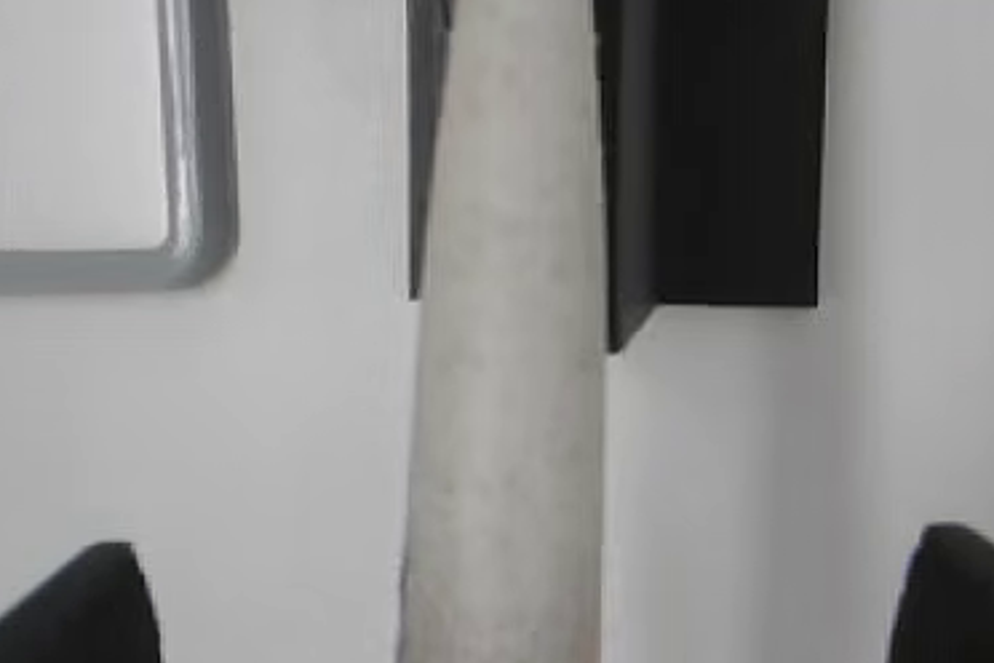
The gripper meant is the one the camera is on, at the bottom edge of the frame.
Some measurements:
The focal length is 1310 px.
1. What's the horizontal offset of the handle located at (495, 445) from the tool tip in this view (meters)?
That's 0.003 m left.
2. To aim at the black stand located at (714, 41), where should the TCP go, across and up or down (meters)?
Roughly 0.036 m right and 0.029 m up.
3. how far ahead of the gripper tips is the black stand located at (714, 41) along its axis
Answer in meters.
Looks like 0.141 m.
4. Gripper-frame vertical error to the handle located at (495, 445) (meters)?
Roughly 0.022 m up.
